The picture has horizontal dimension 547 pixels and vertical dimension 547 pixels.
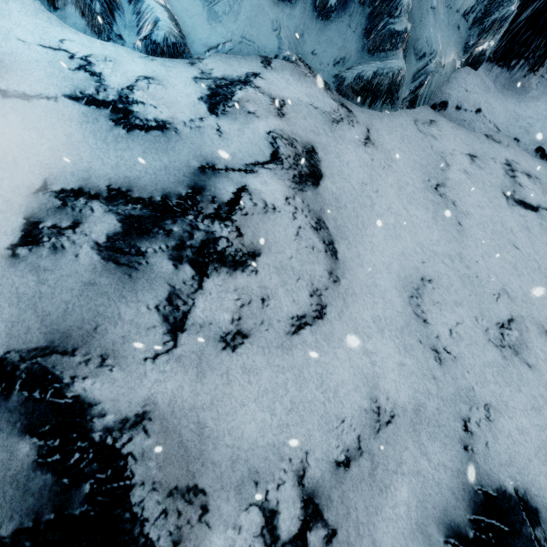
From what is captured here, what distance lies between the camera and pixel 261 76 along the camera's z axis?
5.11m

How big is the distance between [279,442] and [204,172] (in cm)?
339

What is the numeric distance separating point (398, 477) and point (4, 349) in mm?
4213

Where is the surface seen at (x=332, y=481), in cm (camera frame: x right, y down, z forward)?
(60, 214, 292)

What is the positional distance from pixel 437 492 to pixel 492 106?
9.30 metres

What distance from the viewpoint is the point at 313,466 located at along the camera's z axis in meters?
2.89

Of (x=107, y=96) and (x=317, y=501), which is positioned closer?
(x=317, y=501)

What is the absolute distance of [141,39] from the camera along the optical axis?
4.52 m

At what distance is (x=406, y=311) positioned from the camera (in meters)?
4.12

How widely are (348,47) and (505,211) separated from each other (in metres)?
4.82

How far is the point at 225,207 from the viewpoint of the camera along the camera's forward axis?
144 inches

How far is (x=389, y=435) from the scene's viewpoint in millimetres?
3346

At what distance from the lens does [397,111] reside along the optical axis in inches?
259

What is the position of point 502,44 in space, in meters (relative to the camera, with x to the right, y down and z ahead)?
(6.06, -6.06, 7.44)

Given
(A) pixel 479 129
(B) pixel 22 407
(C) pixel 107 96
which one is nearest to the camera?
(B) pixel 22 407

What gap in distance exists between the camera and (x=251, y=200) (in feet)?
12.4

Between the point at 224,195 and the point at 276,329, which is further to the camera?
the point at 224,195

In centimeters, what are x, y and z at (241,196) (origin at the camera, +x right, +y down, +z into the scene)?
(-43, -104, 378)

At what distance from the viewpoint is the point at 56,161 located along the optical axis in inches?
140

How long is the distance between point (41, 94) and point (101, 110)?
78 centimetres

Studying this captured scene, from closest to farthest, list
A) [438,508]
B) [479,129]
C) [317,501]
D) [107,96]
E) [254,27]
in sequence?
[317,501] < [438,508] < [107,96] < [254,27] < [479,129]

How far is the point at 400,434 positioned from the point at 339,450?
2.90 ft

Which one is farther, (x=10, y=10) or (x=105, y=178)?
(x=10, y=10)
